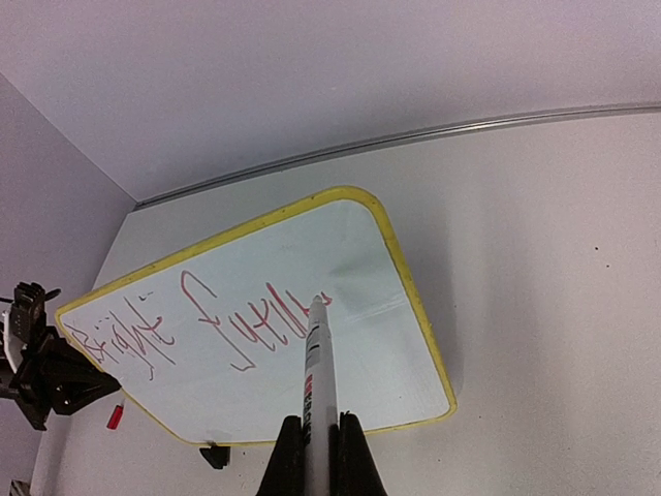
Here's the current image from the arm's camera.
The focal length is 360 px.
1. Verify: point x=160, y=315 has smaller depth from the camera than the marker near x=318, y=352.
No.
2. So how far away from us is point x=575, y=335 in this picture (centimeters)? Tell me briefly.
In camera coordinates, point x=575, y=335 has a depth of 25.4 cm.
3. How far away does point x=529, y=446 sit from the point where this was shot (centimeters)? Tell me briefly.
The depth of point x=529, y=446 is 22.5 cm.
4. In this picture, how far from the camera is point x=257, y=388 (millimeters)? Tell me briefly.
From the lens, point x=257, y=388 is about 257 mm away.
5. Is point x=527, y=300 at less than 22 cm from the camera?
No.
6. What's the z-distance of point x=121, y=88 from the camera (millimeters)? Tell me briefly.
The z-distance from the camera to point x=121, y=88 is 519 mm.
